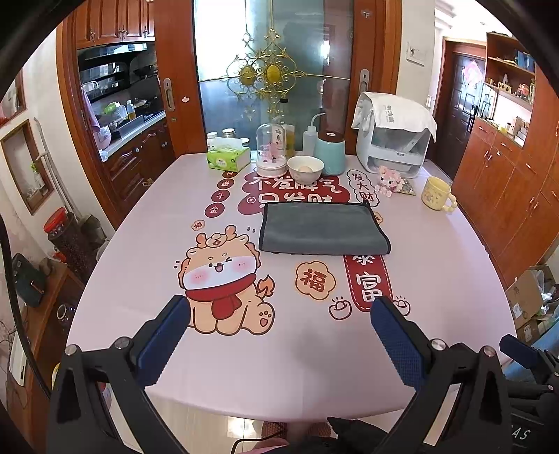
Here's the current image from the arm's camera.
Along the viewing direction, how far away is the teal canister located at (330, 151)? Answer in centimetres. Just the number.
63.3
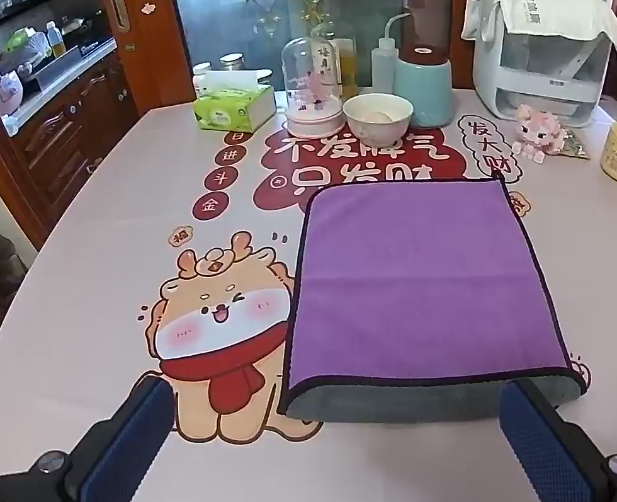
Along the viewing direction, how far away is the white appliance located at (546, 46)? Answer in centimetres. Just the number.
53.3
